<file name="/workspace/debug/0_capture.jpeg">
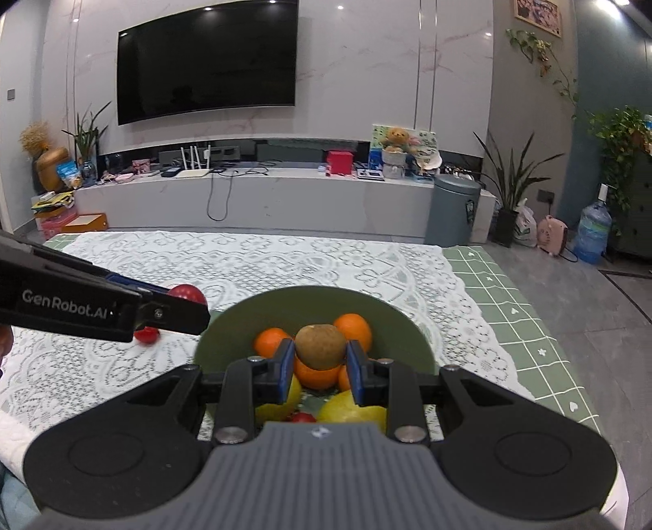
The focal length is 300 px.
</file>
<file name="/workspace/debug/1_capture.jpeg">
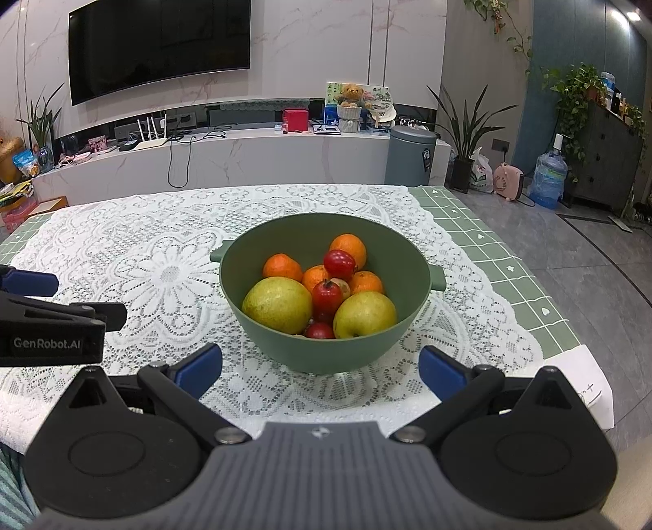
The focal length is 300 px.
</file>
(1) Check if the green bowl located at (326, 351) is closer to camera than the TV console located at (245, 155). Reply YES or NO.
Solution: YES
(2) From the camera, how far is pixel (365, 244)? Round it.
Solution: Around 36 cm.
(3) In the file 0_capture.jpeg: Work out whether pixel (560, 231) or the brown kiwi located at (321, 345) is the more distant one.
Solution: Pixel (560, 231).
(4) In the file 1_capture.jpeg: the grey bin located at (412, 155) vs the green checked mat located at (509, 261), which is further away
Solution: The grey bin, I'd say.
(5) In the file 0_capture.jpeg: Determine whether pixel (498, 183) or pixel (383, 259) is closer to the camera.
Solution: Pixel (383, 259), it seems.
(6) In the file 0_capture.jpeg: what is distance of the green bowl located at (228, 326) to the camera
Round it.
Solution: Maybe 28 cm.
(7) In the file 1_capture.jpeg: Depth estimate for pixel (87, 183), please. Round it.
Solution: Somewhere near 144 cm.
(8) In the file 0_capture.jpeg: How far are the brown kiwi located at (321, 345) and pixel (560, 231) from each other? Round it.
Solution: Estimated: 212 cm.
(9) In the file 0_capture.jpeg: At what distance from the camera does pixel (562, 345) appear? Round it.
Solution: Roughly 93 cm from the viewpoint.
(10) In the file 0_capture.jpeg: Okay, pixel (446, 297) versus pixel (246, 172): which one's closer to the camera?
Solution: Pixel (446, 297), by the look of it.
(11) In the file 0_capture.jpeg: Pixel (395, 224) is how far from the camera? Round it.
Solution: The camera is 167 cm from pixel (395, 224).
